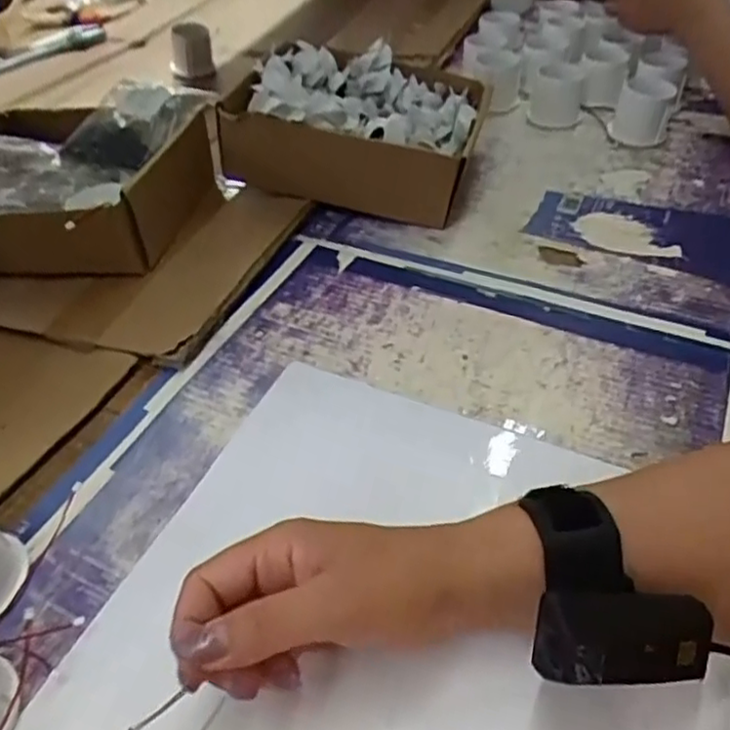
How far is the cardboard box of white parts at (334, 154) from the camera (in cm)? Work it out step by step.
Edges: (220, 101), (469, 158)
Actual size: about 23.6 cm
Size in the image = sqrt((469 - 220)^2 + (158 - 101)^2) = 255 px
Focal length: about 660 px
Depth = focal length * actual size / size in the image = 660 * 23.6 / 255 = 61.1 cm
